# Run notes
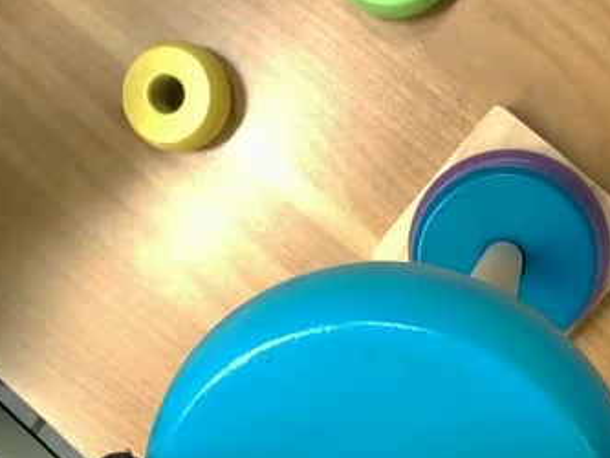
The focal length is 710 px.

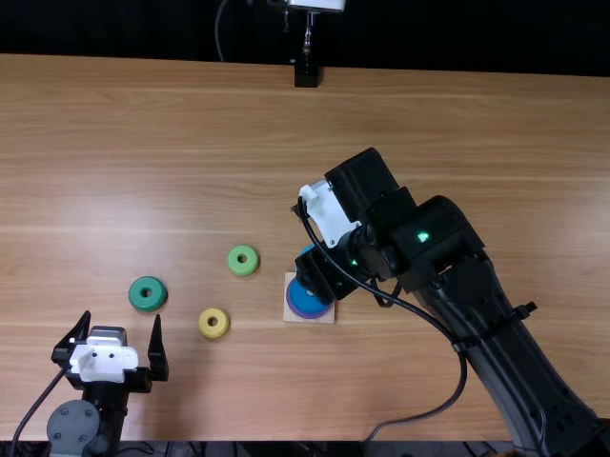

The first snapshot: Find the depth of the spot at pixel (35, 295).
I'd say 378 mm.

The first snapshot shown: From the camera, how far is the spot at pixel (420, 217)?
Around 262 mm.

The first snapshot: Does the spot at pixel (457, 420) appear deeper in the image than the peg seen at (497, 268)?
no

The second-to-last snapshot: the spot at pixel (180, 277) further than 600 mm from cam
no

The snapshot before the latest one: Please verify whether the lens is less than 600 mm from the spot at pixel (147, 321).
yes

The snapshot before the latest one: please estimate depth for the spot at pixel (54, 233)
It's roughly 371 mm from the lens.

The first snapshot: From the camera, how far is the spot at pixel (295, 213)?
That's 330 mm.

